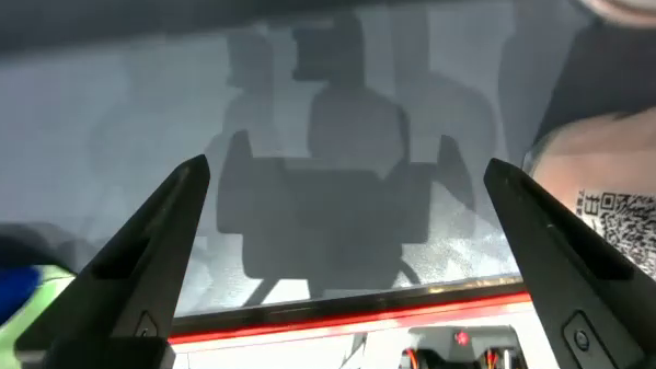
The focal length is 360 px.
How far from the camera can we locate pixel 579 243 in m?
0.09

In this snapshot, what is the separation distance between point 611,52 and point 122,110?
237mm

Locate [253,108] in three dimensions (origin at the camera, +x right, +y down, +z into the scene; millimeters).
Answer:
(-35, -36, 173)

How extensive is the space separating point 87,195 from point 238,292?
8.6cm

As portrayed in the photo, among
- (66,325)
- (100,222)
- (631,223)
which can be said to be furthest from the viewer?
(100,222)

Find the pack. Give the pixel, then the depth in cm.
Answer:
(614, 191), 11.5 cm

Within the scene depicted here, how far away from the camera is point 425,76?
174 millimetres

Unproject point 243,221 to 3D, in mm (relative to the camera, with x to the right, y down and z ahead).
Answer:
(-39, 18, 170)

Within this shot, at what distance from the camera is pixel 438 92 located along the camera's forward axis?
17.4cm

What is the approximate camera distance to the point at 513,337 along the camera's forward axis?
0.577ft

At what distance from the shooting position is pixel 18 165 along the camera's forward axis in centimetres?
17.1

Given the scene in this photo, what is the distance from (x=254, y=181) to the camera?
171 mm

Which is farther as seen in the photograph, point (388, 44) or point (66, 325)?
point (388, 44)

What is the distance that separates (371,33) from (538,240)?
122 mm

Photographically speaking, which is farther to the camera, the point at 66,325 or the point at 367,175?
the point at 367,175

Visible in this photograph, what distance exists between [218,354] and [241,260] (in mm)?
47

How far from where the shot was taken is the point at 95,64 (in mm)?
174

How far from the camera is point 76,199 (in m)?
0.17
